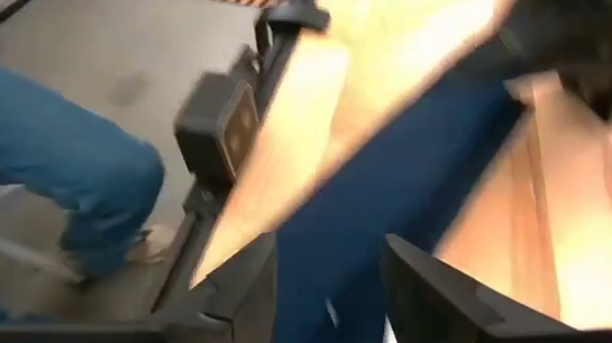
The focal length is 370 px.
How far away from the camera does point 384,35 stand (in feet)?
0.99

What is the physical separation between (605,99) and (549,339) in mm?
268

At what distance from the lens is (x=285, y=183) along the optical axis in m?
0.22

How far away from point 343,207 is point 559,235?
4.76 inches

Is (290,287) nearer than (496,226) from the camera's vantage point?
Yes

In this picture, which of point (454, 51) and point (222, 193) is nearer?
point (222, 193)

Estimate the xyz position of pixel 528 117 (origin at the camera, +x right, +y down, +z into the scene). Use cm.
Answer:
(15.2, -3.7, 25.2)

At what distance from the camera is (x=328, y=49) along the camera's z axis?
0.952 feet

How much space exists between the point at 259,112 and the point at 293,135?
0.103 feet

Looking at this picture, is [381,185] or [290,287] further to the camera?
[381,185]

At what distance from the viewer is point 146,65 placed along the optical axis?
1.20 metres

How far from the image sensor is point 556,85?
0.27 m

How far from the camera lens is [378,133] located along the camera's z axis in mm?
241

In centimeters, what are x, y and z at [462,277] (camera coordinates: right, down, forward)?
(3.3, 2.2, 7.6)

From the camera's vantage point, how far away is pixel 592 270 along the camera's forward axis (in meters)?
0.19

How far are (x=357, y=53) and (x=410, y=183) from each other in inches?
4.88

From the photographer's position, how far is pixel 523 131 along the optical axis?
0.24 meters

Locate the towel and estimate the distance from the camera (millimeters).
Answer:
[386,173], 222 millimeters
